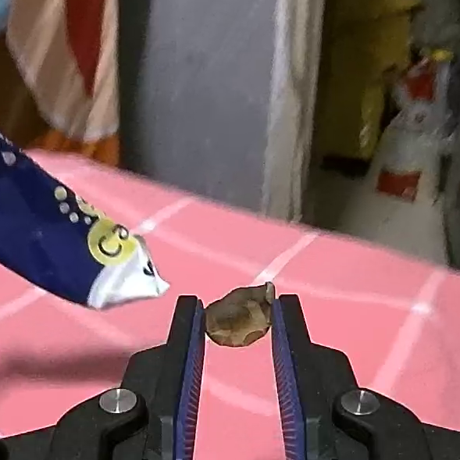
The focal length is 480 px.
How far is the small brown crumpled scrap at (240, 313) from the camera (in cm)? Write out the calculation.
Actual size ~ 1.6 cm
Edge pixels: (235, 289), (247, 346)
Size in the image = sqrt((247 - 235)**2 + (346 - 289)**2) = 58 px
Depth = focal length * actual size / size in the image = 480 * 1.6 / 58 = 13.2 cm
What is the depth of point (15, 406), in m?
0.20
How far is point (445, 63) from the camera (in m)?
1.45
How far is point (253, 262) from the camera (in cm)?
33.4
